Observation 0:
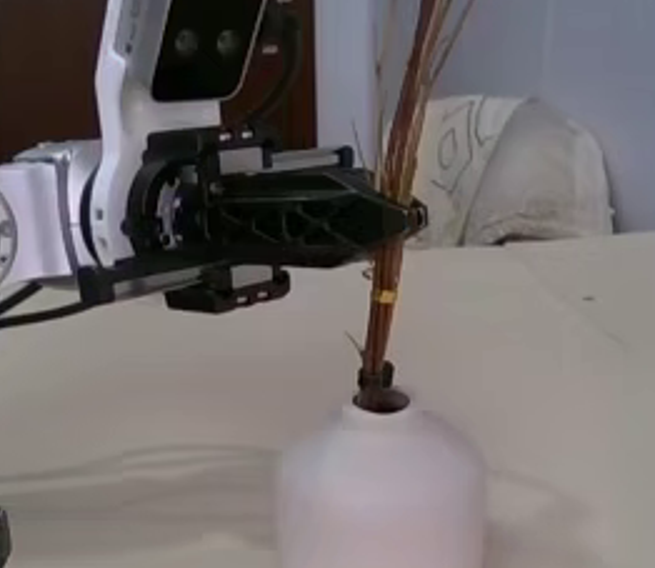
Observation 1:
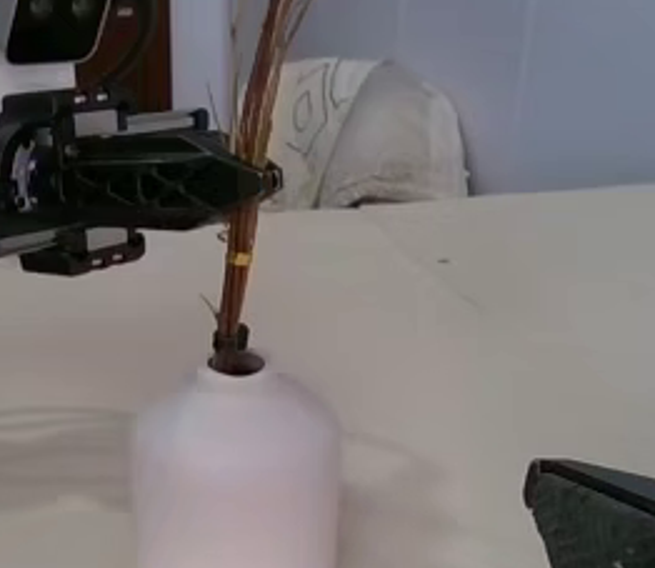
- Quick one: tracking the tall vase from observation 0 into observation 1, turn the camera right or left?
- left
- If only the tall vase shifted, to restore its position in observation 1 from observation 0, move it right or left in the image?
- left
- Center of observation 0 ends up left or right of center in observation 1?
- left
